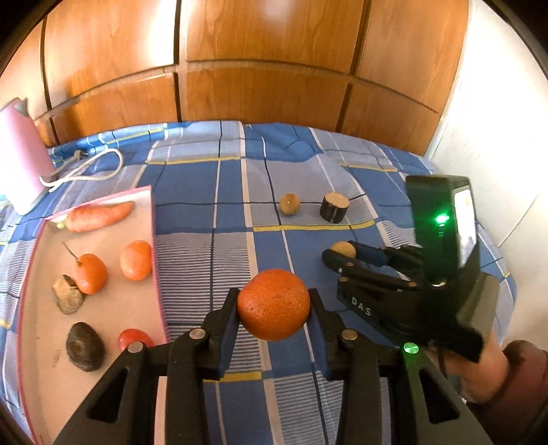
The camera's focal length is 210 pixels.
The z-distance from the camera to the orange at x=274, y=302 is 93 mm.
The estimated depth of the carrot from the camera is 210 mm.
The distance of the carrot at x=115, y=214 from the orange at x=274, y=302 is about 237 mm.
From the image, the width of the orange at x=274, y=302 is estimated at 37 mm.
